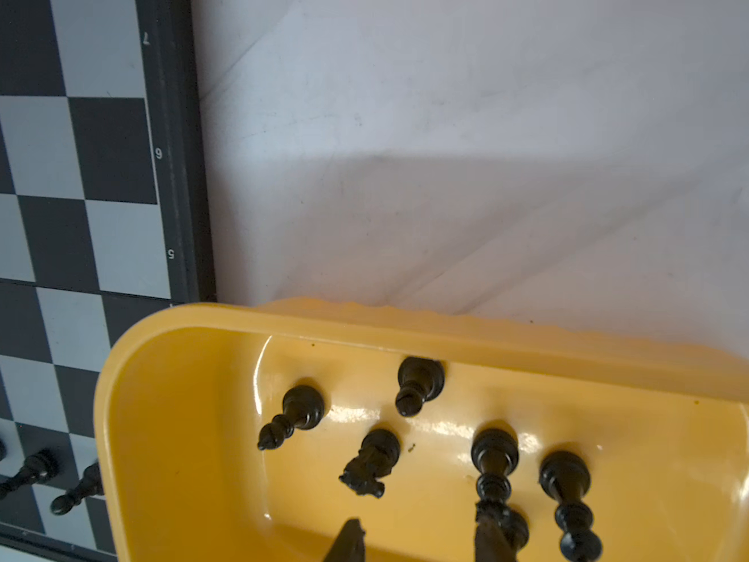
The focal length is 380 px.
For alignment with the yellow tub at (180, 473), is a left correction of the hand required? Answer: yes
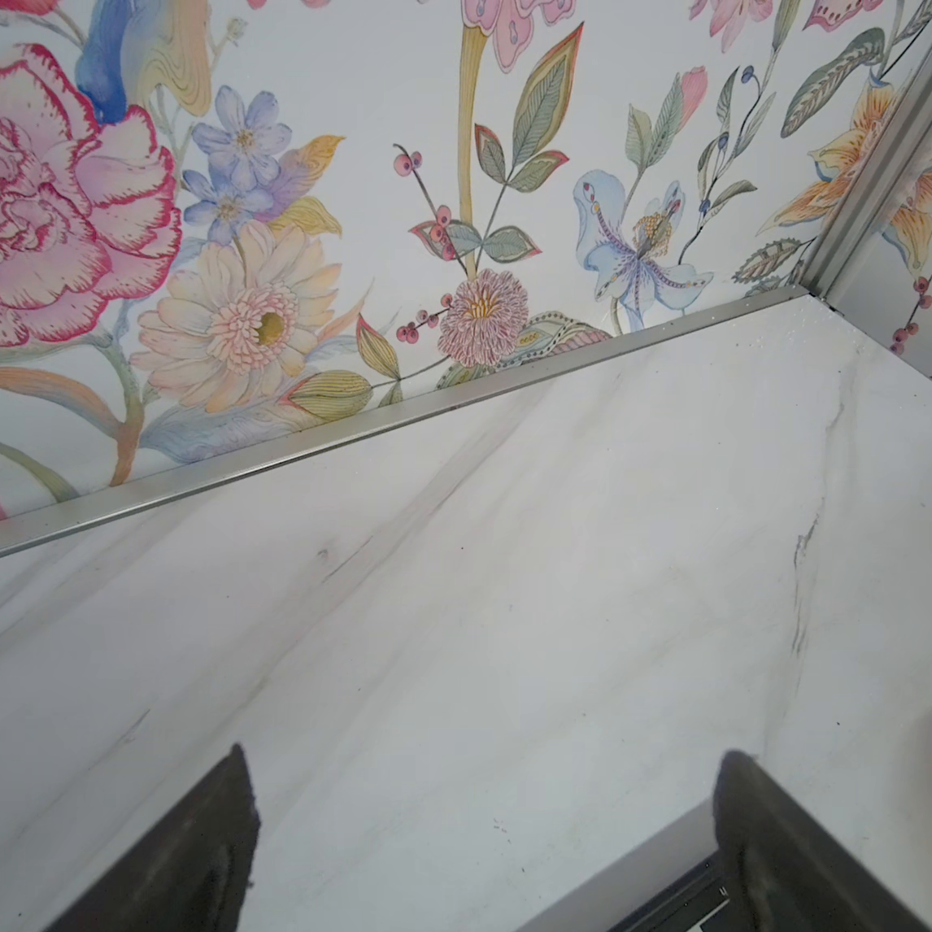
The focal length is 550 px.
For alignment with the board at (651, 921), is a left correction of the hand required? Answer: no
